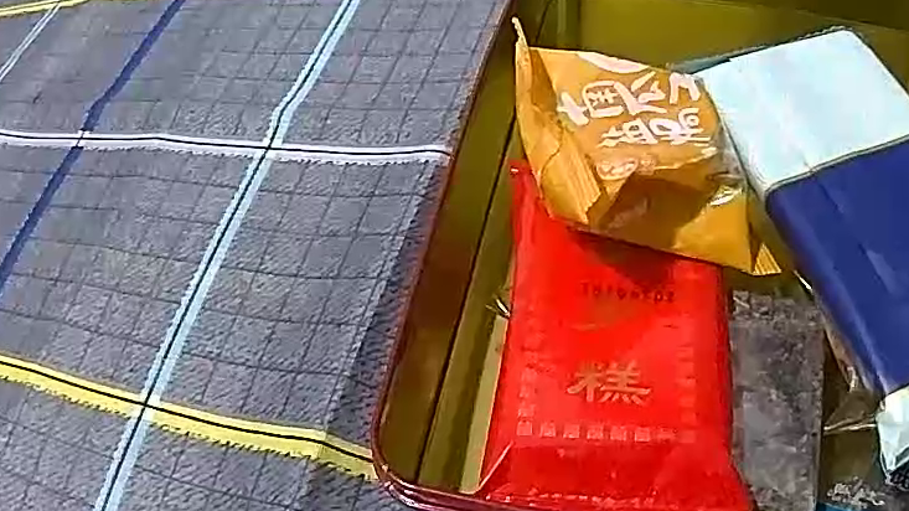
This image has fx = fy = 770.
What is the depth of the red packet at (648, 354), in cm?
18.0
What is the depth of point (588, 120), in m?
0.18
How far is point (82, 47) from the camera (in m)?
0.33
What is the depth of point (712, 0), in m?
0.29
